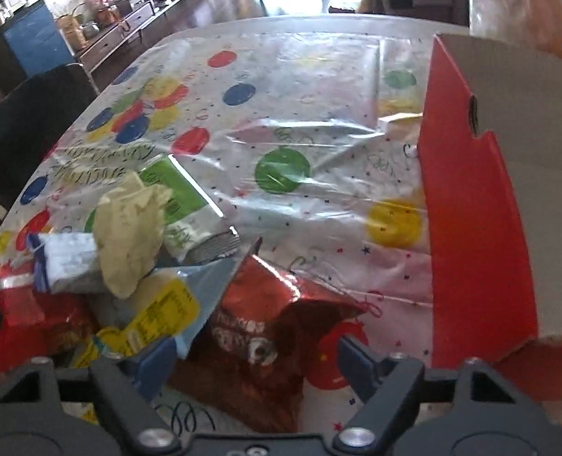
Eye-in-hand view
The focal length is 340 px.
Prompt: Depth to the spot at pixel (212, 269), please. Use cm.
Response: approximately 18.8 centimeters

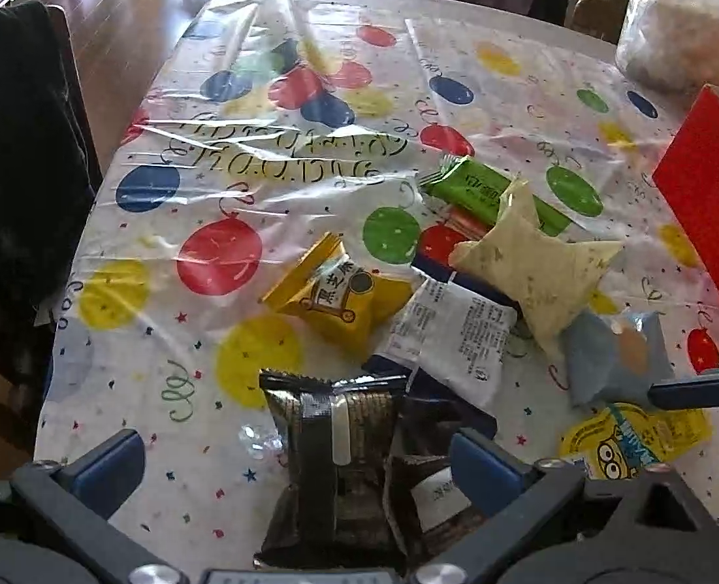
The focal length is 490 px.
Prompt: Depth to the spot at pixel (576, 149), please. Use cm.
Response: approximately 38.2 centimeters

